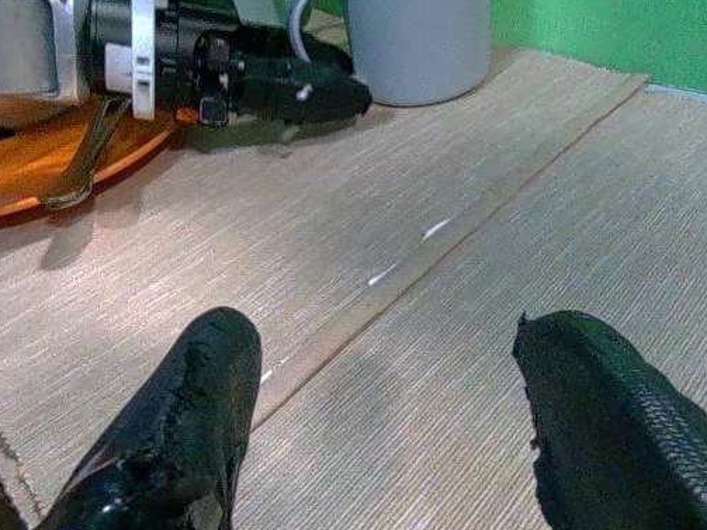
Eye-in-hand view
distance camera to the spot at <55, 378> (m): 0.214
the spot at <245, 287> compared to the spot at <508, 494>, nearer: spot at <508, 494>
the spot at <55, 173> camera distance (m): 0.302
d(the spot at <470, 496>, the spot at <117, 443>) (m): 0.124
